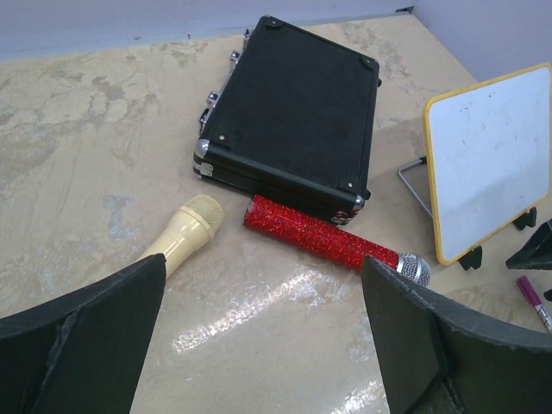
* **farthest of the spot at (82,331) and the spot at (41,142):** the spot at (41,142)
* **depth of the spot at (471,178):** 42.9 cm
* **the spot at (101,182) compared to the spot at (294,393), nearer:** the spot at (294,393)
* **farther from camera (the spot at (136,78) vs the spot at (78,344)):** the spot at (136,78)
* **straight-line distance the spot at (471,178) to the spot at (41,142):** 52.4 cm
* **true distance the spot at (82,331) to the spot at (136,78):** 47.3 cm
